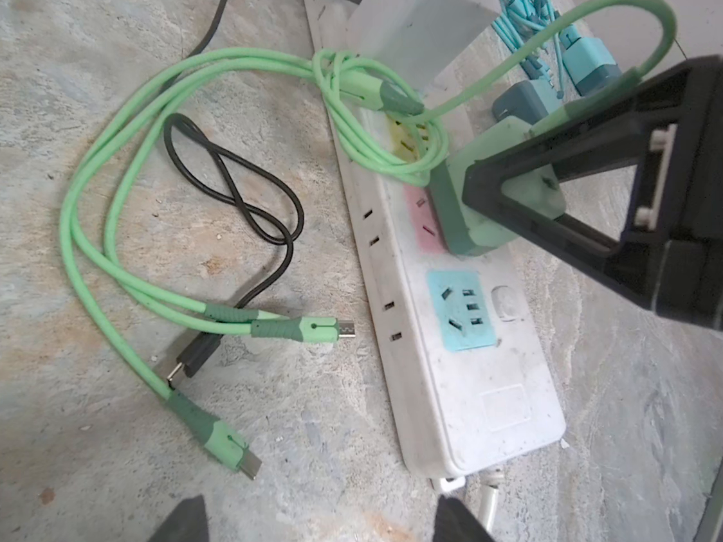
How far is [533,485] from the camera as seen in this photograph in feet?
0.762

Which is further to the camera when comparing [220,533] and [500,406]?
[500,406]

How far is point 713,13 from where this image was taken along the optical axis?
510mm

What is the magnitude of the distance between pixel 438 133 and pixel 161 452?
17.3cm

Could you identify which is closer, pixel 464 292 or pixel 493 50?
pixel 464 292

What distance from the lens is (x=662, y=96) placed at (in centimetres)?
13.4

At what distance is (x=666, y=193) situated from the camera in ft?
0.419

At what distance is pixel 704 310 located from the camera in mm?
116

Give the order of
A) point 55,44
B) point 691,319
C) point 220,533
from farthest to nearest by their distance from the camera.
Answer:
point 55,44, point 220,533, point 691,319

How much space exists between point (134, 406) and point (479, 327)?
14.5cm

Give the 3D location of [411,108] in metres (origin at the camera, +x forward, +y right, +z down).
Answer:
(0.206, 0.022, -0.071)

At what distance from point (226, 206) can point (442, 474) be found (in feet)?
0.445

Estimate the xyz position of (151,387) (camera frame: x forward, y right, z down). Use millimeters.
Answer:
(142, -73, 37)

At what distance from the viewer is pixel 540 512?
8.98 inches

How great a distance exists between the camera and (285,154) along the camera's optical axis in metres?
0.209

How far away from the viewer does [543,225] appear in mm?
160

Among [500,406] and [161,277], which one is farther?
[500,406]

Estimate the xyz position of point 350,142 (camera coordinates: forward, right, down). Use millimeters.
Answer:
(192, -6, -53)

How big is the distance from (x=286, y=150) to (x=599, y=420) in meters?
0.243

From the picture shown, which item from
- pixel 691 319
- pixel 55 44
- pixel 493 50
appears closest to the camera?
pixel 691 319

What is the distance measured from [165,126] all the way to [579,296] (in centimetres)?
28.3

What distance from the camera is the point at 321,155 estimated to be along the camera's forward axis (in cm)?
22.3

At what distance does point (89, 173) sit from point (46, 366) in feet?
0.215
